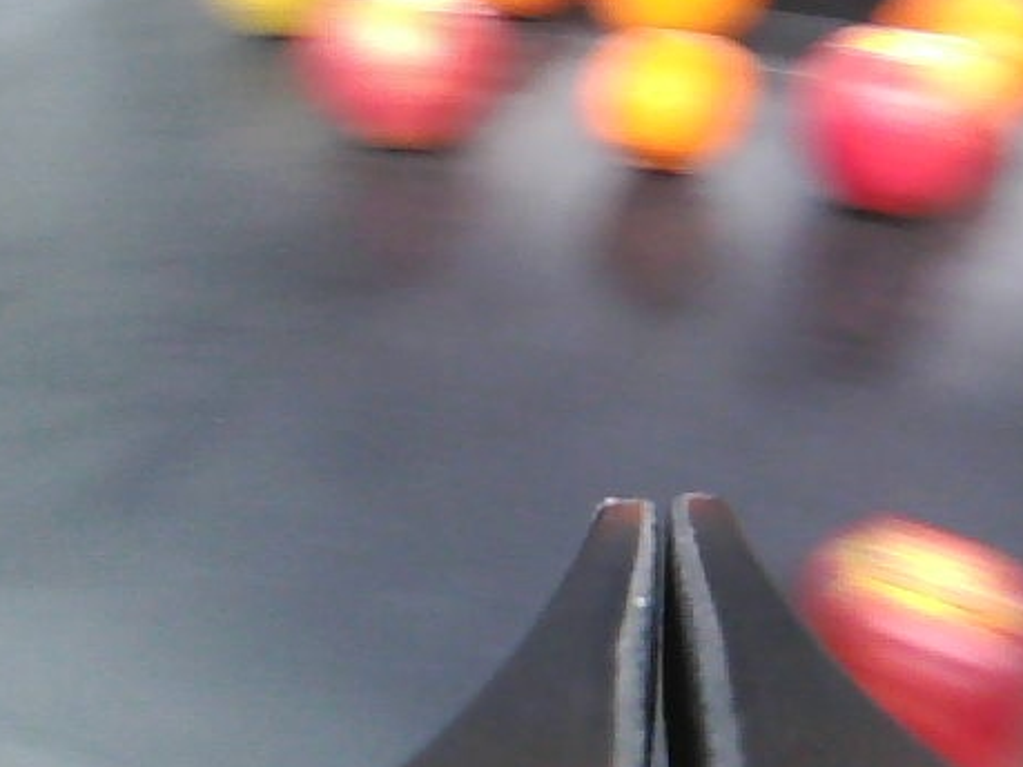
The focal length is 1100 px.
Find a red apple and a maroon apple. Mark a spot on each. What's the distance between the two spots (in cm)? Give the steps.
Red apple: pixel (402, 63), depth: about 59.9 cm
Maroon apple: pixel (903, 141), depth: about 55.1 cm
Gap across the image: about 26.6 cm
Depth gap = 59.9 - 55.1 = 4.8 cm
Total distance = sqrt(gap across the image^2 + depth gap^2) = sqrt(26.6^2 + 4.8^2) = 27.0 cm
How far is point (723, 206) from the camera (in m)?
0.603
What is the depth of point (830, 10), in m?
0.820
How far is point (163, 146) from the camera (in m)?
0.635
